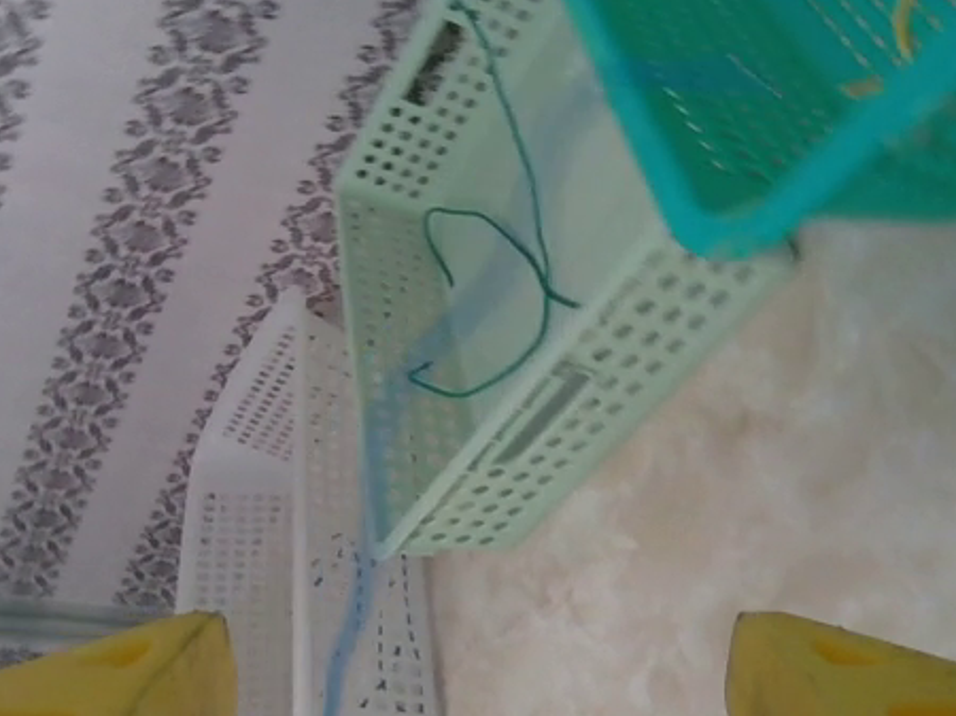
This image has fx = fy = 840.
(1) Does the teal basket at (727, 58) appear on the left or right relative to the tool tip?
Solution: Pretty sure it's right.
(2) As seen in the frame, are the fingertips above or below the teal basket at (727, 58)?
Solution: The fingertips appear below the teal basket at (727, 58) in the frame.
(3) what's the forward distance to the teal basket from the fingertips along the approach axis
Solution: 27.5 cm or so.
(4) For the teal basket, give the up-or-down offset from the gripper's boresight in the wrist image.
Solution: 2.9 cm up.
